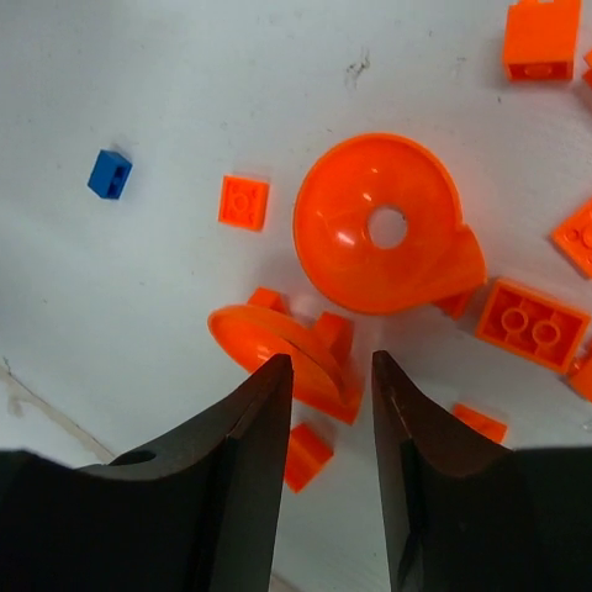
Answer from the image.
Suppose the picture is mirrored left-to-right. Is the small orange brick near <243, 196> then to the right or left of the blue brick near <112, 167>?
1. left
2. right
1
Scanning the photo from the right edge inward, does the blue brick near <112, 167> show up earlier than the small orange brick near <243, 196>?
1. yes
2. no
2
